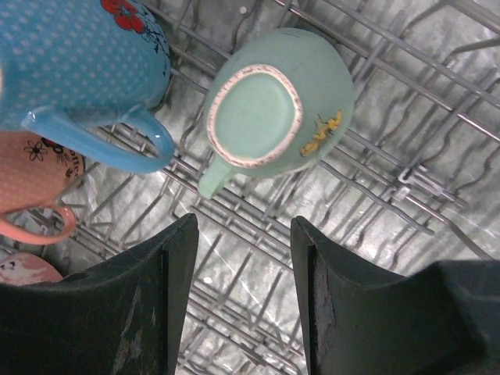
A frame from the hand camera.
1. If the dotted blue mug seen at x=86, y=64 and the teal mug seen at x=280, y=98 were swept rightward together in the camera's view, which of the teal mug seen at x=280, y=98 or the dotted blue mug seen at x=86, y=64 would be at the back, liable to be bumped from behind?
The dotted blue mug
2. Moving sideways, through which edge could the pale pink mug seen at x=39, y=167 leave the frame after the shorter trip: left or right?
Left
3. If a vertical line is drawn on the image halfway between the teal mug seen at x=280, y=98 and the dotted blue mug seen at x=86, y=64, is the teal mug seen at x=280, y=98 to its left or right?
Right
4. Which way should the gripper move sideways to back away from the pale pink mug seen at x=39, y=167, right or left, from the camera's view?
Right
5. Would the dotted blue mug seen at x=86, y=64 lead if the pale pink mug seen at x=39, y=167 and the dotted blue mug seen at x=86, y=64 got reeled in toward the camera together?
Yes
